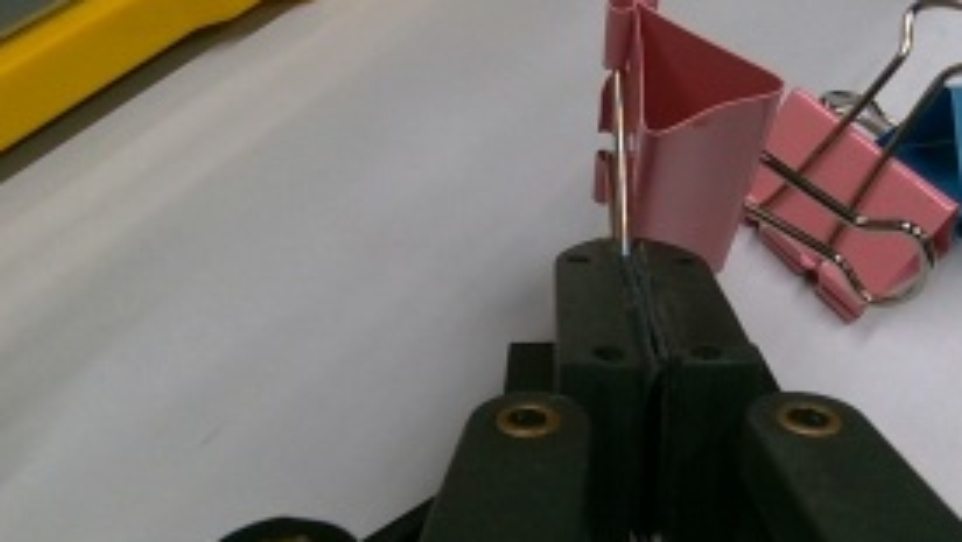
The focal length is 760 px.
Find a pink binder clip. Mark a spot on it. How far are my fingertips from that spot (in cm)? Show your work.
Where the fingertips would meet: at (638, 355), depth ≈ 11.4 cm
Pink binder clip: at (690, 131), depth ≈ 9.0 cm
Ahead = object depth − fingertip depth = 9.0 − 11.4 = -2.4 cm
Right of the fingertips ≈ 0.4 cm
Down from the fingertips ≈ -2.8 cm
Straight-line distance = √(ahead² + right² + down²) = √((-2.4)² + 0.4² + (-2.8)²) = 3.7 cm
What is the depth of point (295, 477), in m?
0.137
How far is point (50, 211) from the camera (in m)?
0.174
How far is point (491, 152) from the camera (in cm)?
18.1
